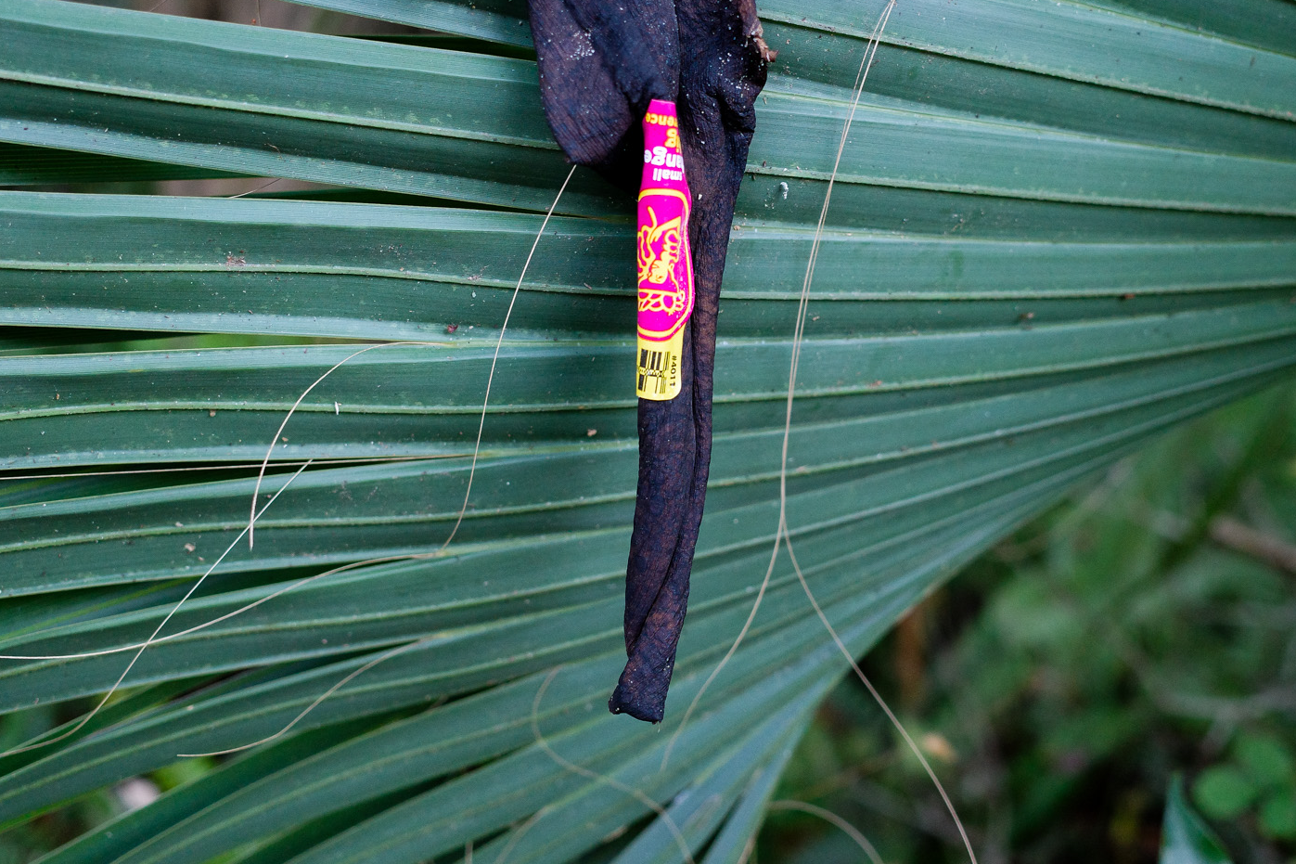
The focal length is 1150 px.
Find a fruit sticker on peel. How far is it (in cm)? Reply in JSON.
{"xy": [664, 255], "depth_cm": 22.0}
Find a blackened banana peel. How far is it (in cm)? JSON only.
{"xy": [596, 99], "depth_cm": 21.6}
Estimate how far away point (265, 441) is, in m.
0.242
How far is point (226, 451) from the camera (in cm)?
24.0
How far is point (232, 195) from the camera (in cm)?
22.7
